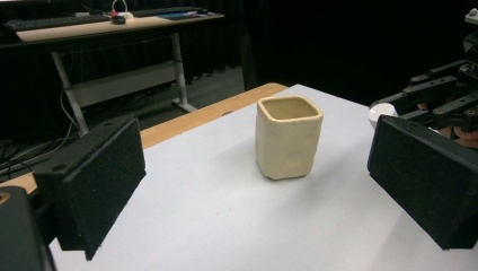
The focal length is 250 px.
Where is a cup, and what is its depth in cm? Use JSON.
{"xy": [288, 138], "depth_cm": 33.5}
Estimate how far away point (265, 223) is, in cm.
31.8
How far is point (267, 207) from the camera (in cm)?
33.9
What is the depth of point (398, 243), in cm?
28.8
